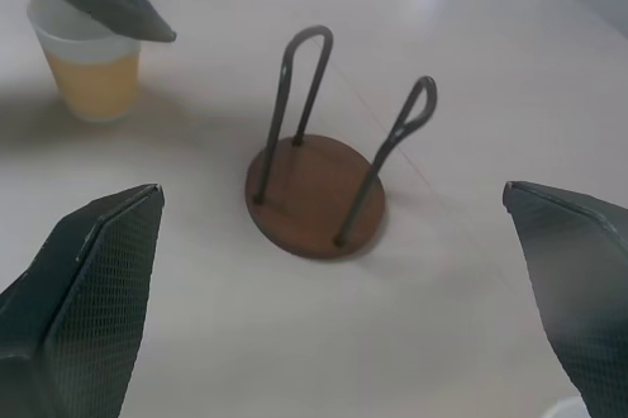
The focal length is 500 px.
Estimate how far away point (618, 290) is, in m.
0.069
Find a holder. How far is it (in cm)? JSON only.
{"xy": [303, 179], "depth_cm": 36.9}
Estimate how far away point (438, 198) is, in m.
0.386
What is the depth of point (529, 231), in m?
0.092
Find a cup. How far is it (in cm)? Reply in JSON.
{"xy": [93, 61], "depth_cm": 32.1}
